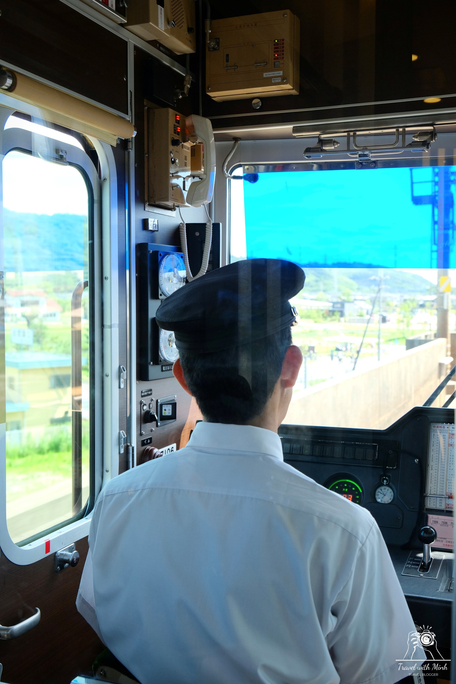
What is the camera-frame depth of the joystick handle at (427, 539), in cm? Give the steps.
Edges: (429, 526), (419, 571)
Real span parallel to the image plane ≈ 9.8 cm
Span in the image = sqrt((429 - 419)^2 + (571 - 526)^2) = 46 px
Focal length ≈ 740 px
Depth = focal length * real span / span in the image = 740 * 9.8 / 46 = 157.7 cm
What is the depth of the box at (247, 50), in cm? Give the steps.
Edges: (205, 55), (299, 55)
Real span parallel to the image plane ≈ 23.3 cm
Span in the image = 299 - 205 = 94 px
Depth = focal length * real span / span in the image = 740 * 23.3 / 94 = 183.4 cm
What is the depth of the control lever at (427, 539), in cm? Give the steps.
Edges: (427, 525), (427, 571)
Real span parallel to the image plane ≈ 9.6 cm
Span in the image = 571 - 525 = 46 px
Depth = focal length * real span / span in the image = 740 * 9.6 / 46 = 154.4 cm
